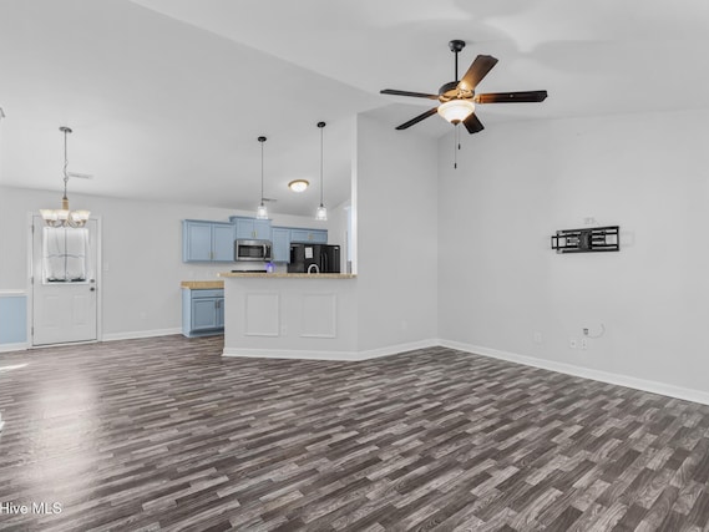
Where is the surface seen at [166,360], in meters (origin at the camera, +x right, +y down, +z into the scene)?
(-2.45, 1.23, 4.83)

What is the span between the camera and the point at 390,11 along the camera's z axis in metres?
2.63

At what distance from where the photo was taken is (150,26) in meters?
3.16

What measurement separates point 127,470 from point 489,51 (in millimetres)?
3890

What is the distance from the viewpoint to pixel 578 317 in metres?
4.25

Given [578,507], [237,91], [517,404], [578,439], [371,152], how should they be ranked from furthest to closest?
[371,152] → [237,91] → [517,404] → [578,439] → [578,507]

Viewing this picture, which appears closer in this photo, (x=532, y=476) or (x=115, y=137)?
(x=532, y=476)

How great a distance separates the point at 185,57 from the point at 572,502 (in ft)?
14.8

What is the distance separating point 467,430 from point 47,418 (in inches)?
129

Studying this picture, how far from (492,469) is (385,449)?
0.66 meters

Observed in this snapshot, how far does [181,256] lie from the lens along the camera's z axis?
23.0 feet

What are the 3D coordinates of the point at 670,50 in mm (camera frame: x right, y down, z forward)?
(2258, -1539, 2719)

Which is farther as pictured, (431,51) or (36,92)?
(36,92)

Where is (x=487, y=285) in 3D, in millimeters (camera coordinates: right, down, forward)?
(1806, 271, 5121)

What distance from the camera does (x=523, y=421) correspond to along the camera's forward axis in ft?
9.58

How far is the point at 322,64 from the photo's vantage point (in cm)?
347

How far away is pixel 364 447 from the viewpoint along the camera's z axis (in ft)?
8.12

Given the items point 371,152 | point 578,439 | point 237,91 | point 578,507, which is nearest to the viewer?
point 578,507

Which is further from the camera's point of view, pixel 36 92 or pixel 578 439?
pixel 36 92

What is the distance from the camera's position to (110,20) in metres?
3.04

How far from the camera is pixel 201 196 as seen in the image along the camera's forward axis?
6.73 meters

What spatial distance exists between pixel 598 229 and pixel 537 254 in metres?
0.72

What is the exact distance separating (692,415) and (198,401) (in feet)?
13.6
